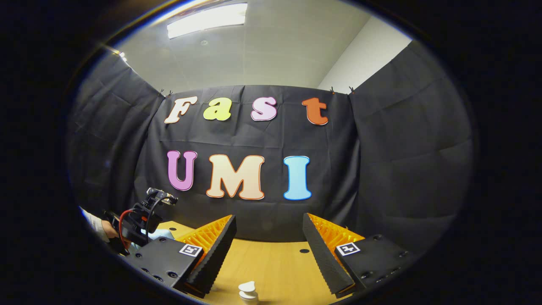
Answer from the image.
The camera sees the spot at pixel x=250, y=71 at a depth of two hundred two centimetres.
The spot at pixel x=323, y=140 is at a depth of ninety-one centimetres.
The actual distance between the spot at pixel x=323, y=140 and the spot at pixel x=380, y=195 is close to fifty-nine centimetres.
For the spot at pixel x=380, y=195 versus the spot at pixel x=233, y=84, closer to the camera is the spot at pixel x=380, y=195.
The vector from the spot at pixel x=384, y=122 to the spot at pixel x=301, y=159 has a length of sixty-seven centimetres.
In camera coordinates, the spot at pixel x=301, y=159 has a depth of eighty-six centimetres.
